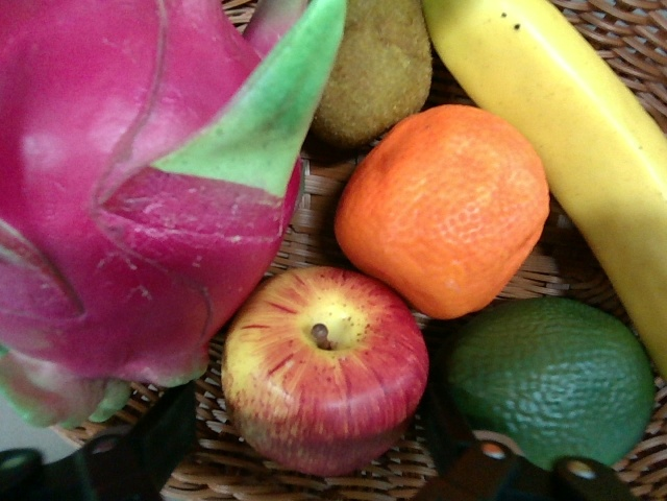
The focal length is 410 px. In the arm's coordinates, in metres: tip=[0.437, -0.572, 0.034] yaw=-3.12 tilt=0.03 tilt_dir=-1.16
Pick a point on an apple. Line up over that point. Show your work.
Apple: pixel (325, 357)
Going straight down, the gripper lands at: (311, 407)
Error right in the image ≈ 0.008 m
Error up in the image ≈ 0.033 m
Image right, in the arm's axes = (cos(yaw), sin(yaw)) = (cos(-3.12), sin(-3.12)) = (-1.000, -0.022)
Image up, in the arm's axes = (-sin(yaw), cos(yaw)) = (0.022, -1.000)
Move = error right × image right + error up × image up = 0.008 × (-1.000, -0.022) + 0.033 × (0.022, -1.000) = (-0.007, -0.033) m
New position = tip + move = (0.437, -0.572) + (-0.007, -0.033) = (0.430, -0.605) m
Length of the move = √((-0.007)² + (-0.033)²) = 0.034 m
Lined up already (within 0.02 m)? 0.034 ≥ 0.02, so no
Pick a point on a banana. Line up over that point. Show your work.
Banana: pixel (515, 54)
Going straight down, the gripper lands at: (311, 407)
Error right in the image ≈ 0.072 m
Error up in the image ≈ 0.129 m
Image right, in the arm's axes = (cos(yaw), sin(yaw)) = (cos(-3.12), sin(-3.12)) = (-1.000, -0.022)
Image up, in the arm's axes = (-sin(yaw), cos(yaw)) = (0.022, -1.000)
Move = error right × image right + error up × image up = 0.072 × (-1.000, -0.022) + 0.129 × (0.022, -1.000) = (-0.069, -0.131) m
New position = tip + move = (0.437, -0.572) + (-0.069, -0.131) = (0.368, -0.703) m
Length of the move = √((-0.069)² + (-0.131)²) = 0.148 m
Lined up already (within 0.02 m)? 0.148 ≥ 0.02, so no
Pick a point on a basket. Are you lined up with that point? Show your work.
Basket: pixel (626, 30)
Going straight down, the gripper lands at: (311, 407)
Error right in the image ≈ 0.130 m
Error up in the image ≈ 0.150 m
Image right, in the arm's axes = (cos(yaw), sin(yaw)) = (cos(-3.12), sin(-3.12)) = (-1.000, -0.022)
Image up, in the arm's axes = (-sin(yaw), cos(yaw)) = (0.022, -1.000)
Move = error right × image right + error up × image up = 0.130 × (-1.000, -0.022) + 0.150 × (0.022, -1.000) = (-0.127, -0.153) m
New position = tip + move = (0.437, -0.572) + (-0.127, -0.153) = (0.310, -0.725) m
Length of the move = √((-0.127)² + (-0.153)²) = 0.199 m
Lined up (within 0.02 m)? 0.199 ≥ 0.02, so no
